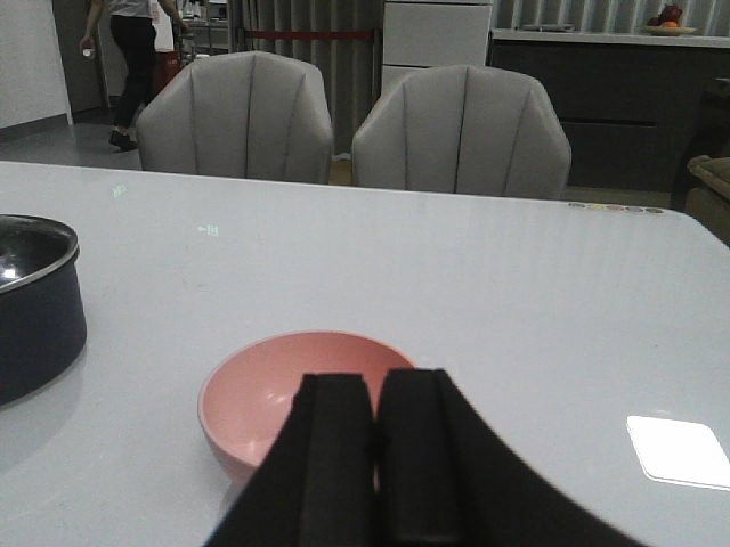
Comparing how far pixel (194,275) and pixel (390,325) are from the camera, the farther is pixel (194,275).
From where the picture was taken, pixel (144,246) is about 68.6 cm away.
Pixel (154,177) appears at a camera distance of 98.4 cm.
